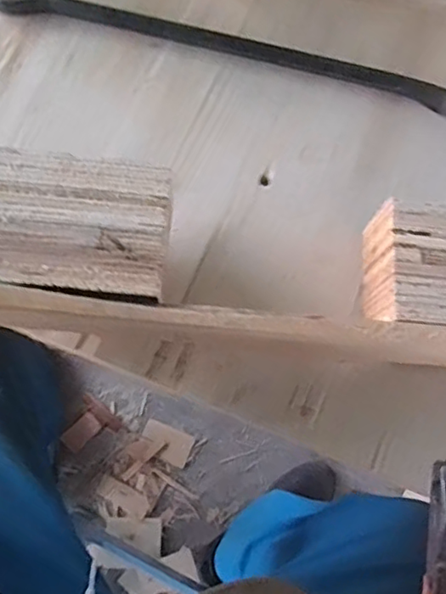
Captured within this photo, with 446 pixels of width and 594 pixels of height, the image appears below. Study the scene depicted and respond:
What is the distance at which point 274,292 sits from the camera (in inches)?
17.74

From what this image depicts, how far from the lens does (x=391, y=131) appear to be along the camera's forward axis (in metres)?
0.494

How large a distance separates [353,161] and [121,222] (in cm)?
22.1

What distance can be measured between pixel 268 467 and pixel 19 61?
0.774 meters

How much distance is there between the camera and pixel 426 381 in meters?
0.430

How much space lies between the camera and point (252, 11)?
532 millimetres

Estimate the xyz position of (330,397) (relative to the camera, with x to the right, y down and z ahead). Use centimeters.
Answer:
(8.0, 7.4, 42.6)

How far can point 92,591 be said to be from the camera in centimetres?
43.0

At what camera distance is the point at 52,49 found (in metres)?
0.514

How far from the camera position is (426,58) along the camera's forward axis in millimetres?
516

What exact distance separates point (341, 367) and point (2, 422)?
321 mm

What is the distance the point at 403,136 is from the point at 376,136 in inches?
0.88

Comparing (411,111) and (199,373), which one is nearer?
(199,373)

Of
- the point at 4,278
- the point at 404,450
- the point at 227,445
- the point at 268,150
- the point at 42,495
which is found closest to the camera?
the point at 4,278

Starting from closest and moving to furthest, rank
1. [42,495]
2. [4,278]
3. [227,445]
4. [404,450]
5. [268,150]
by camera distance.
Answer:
[4,278]
[404,450]
[268,150]
[42,495]
[227,445]

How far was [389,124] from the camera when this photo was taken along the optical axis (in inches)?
19.55

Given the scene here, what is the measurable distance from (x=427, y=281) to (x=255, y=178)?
0.554 ft

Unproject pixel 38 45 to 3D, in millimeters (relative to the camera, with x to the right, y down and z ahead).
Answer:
(-163, -223, 516)

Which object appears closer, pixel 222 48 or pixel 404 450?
pixel 404 450

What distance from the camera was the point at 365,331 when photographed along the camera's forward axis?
1.198ft

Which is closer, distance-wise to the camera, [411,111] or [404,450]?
[404,450]

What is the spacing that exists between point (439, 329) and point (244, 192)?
19.1 cm

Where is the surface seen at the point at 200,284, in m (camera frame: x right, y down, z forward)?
(-0.017, -0.009, 0.447)
